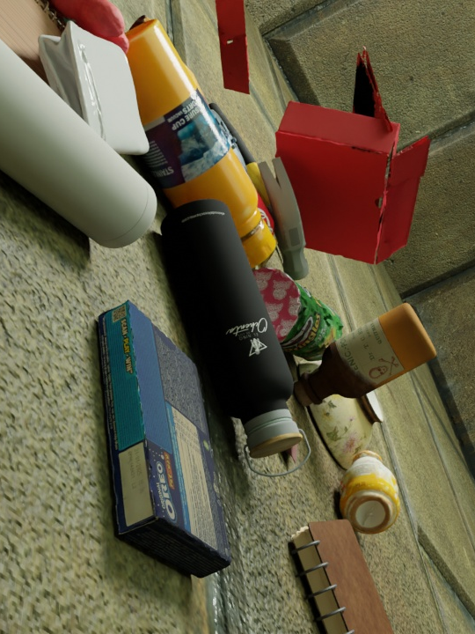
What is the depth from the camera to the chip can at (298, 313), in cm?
86.4
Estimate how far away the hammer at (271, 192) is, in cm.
98.3
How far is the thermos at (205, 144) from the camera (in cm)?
73.6
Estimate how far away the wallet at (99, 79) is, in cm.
56.2
